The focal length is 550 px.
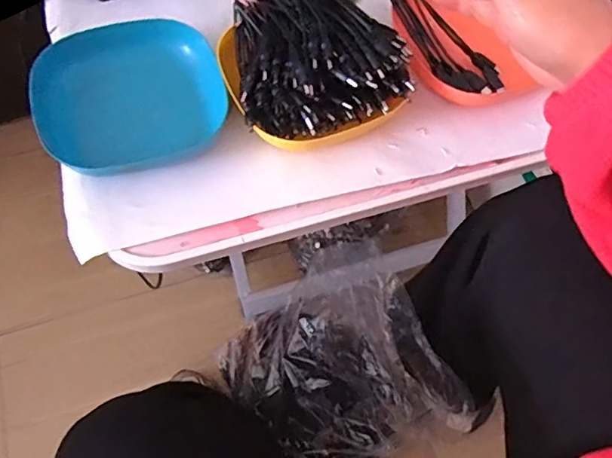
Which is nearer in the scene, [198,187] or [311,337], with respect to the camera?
[198,187]

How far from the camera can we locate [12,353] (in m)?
0.881

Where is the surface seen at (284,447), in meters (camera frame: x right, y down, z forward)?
(-0.026, 0.272, 0.675)

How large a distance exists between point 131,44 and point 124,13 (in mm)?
82

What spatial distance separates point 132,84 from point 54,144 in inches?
3.07

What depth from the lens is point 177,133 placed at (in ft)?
1.379

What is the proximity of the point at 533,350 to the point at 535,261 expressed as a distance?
0.071 meters

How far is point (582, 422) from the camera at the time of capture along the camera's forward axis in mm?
408

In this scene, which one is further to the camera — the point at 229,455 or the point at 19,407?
the point at 19,407

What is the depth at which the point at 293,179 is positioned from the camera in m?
0.413

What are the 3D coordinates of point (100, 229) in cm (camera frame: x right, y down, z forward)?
(-14.6, 0.0, 38.8)

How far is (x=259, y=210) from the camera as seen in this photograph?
1.315 feet

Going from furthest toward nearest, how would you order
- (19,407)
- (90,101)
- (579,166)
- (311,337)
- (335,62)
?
(19,407) → (311,337) → (90,101) → (335,62) → (579,166)

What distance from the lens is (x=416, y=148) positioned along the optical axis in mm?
431

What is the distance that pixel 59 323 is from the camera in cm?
92.8

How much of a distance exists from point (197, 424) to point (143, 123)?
24.0cm

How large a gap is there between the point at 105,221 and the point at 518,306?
325 millimetres

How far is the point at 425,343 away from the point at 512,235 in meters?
0.265

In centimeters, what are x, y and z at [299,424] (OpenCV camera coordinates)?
(-0.8, 24.5, 68.1)

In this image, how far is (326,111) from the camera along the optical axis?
0.397m

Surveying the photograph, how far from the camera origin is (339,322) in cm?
63.9

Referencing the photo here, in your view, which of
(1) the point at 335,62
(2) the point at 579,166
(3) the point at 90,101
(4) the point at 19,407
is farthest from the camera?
(4) the point at 19,407

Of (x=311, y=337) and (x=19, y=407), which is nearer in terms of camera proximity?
(x=311, y=337)
